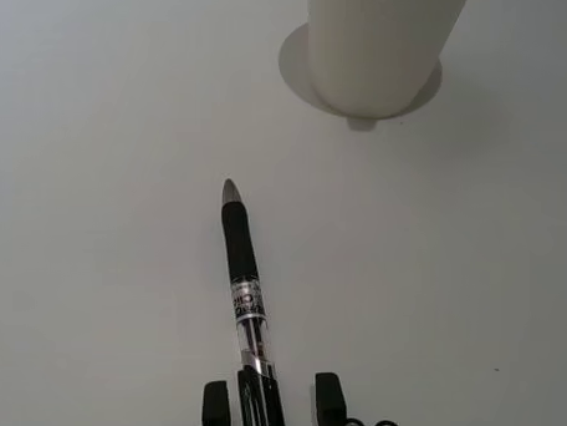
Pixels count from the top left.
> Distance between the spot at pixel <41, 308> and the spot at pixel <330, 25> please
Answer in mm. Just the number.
176
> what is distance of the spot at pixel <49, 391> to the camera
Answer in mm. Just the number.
173
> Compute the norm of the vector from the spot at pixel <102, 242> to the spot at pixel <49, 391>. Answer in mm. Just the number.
64
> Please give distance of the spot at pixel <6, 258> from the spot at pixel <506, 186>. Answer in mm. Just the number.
231
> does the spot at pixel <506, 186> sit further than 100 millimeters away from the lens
Yep
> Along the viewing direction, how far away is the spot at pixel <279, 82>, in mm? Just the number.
273
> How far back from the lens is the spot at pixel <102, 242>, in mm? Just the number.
208
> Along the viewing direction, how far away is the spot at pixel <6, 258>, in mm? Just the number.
201
